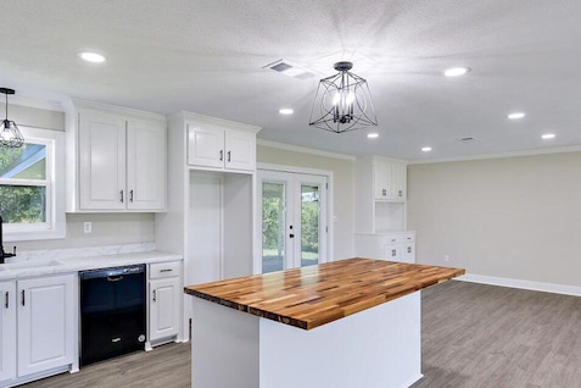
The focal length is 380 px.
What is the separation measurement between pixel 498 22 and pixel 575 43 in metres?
0.66

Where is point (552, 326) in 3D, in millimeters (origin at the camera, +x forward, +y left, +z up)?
(4501, -3057, -1552)

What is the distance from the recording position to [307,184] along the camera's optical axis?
6184 mm

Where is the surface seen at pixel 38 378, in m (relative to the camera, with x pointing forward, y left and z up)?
(2.96, 2.05, -1.50)

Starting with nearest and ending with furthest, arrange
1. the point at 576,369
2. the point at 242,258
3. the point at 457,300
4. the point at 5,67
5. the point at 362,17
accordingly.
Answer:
the point at 362,17
the point at 5,67
the point at 576,369
the point at 242,258
the point at 457,300

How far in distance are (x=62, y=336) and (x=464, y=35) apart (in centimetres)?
362

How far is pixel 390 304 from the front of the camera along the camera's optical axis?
2814mm

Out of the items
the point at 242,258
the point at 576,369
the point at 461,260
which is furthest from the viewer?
the point at 461,260

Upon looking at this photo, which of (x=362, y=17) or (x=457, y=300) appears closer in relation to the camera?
(x=362, y=17)

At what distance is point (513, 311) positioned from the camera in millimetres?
5103

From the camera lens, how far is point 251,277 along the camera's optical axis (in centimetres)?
254

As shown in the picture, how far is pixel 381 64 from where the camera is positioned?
8.59ft

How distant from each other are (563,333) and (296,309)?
401 centimetres

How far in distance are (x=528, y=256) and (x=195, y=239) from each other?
5.47m

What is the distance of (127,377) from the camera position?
3027mm

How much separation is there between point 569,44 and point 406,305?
6.64ft

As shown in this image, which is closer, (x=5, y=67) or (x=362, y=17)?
(x=362, y=17)

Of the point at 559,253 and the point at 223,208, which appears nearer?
the point at 223,208

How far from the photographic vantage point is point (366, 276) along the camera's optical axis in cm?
265

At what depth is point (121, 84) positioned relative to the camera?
3.02 metres

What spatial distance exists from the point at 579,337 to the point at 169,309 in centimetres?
434

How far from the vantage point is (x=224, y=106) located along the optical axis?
12.1ft

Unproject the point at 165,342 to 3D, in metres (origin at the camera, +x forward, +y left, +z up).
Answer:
(3.77, 1.28, -1.51)
